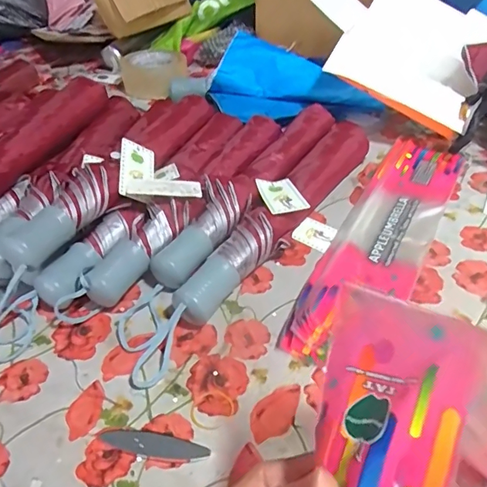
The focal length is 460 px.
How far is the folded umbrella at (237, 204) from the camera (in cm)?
53.8
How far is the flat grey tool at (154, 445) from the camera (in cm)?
33.3
